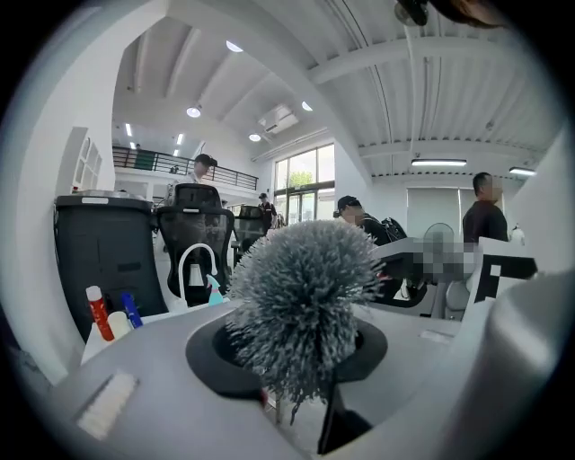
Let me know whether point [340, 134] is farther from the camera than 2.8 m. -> no
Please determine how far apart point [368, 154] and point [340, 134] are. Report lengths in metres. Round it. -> My estimate is 0.9 m.
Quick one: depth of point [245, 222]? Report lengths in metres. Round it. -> I'd estimate 1.6 m.
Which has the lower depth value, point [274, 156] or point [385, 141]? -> Point [385, 141] is nearer.
